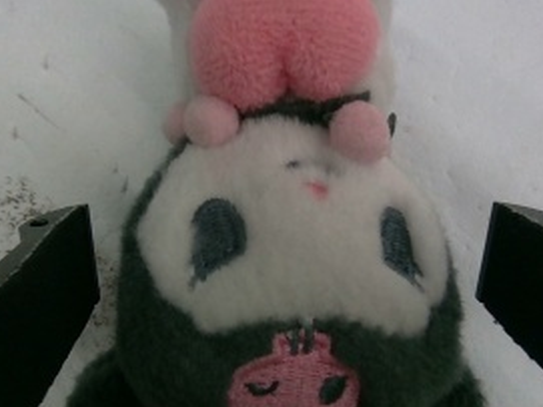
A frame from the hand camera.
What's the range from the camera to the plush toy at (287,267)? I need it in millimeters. Roughly 60 mm.
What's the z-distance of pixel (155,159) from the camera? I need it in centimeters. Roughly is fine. Roughly 11 cm.
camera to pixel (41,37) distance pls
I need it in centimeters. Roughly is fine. Roughly 12 cm.
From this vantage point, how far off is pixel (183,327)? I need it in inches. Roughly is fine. Roughly 2 in.
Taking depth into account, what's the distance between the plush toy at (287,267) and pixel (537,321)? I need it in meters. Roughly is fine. Roughly 0.05 m.
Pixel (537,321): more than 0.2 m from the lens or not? No.
